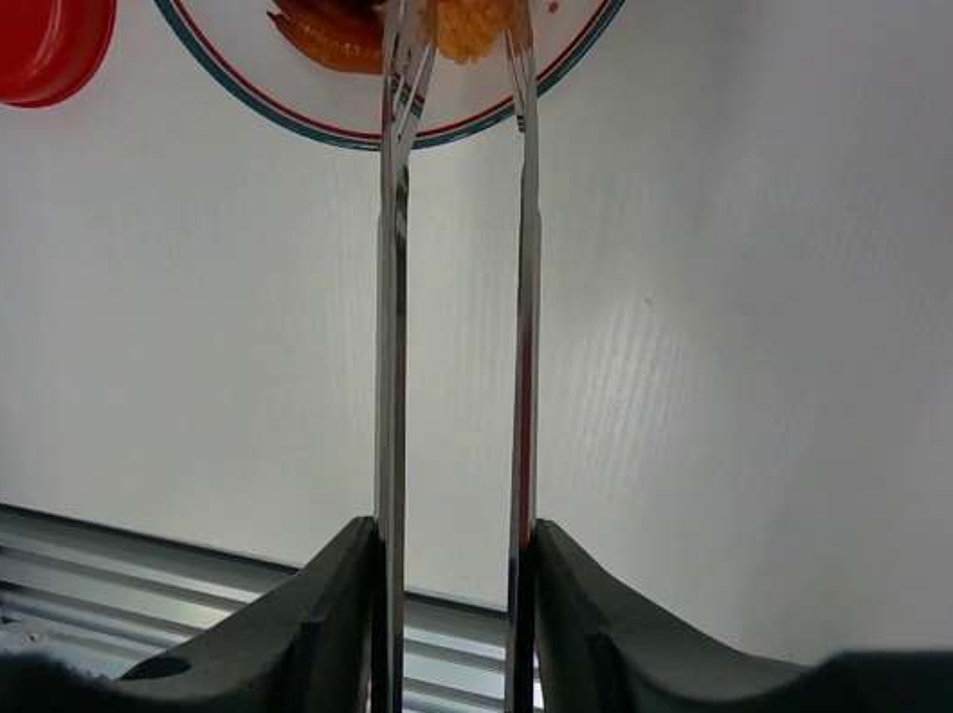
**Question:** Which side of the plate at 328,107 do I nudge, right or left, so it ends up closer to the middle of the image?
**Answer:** left

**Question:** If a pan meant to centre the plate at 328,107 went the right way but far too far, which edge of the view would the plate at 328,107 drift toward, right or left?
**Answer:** right

